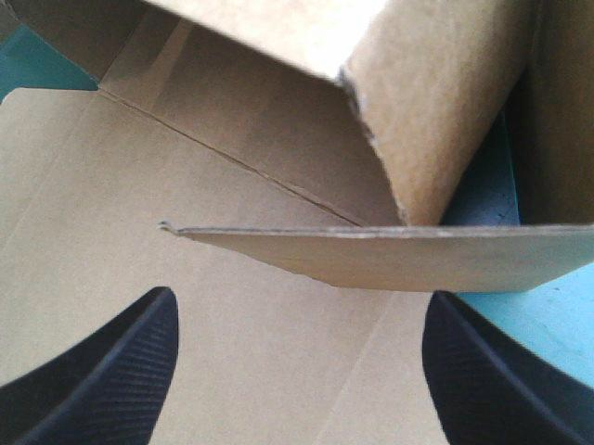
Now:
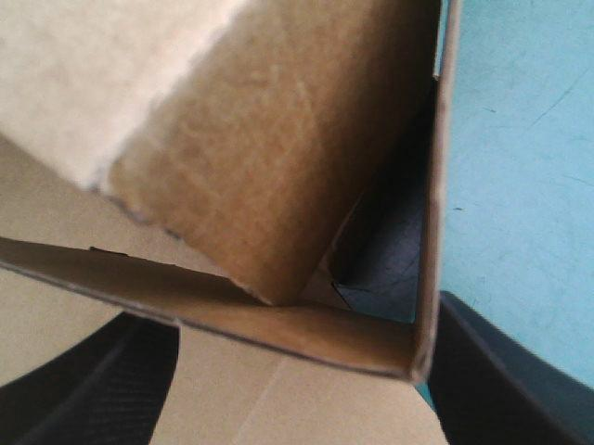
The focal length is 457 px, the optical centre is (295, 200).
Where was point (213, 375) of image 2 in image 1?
[308, 348]
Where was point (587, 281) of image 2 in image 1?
out of view
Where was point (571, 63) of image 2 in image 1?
out of view
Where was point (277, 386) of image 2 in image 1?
[372, 354]
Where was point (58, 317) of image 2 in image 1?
hidden
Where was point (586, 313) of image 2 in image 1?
out of view
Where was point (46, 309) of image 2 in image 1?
hidden
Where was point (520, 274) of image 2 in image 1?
out of view
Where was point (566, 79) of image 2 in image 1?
out of view
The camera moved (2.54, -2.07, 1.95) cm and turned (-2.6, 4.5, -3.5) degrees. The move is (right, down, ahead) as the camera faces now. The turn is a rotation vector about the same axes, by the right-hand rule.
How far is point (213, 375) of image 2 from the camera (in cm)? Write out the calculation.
Same point in image 1: (308, 348)
Lens distortion: small
With the camera's turn undone = (308, 348) rotated by (2.6, -4.5, 3.5) degrees = (264, 325)
Disparity in x = 264 - 213 = 51 px
Pixels from centre = 264 - 295 = -31 px
Depth = (focal length · move right - pixels from centre · move ahead) / disparity = (457 · 2.54 - (-31) · 1.95) / 51 = (1160.78 - (-60.45)) / 51 = 1221.23 / 51 = 23.9 cm
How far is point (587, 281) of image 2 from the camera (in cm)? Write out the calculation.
Same point in image 1: out of view, so can't triangulate
Depth by eye ≈ 21.3 cm
